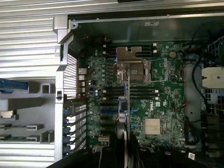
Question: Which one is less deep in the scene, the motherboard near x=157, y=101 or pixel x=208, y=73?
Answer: pixel x=208, y=73

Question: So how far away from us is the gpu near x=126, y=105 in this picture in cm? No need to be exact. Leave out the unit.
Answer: 14

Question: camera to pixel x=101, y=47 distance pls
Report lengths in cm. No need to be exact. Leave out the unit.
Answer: 42

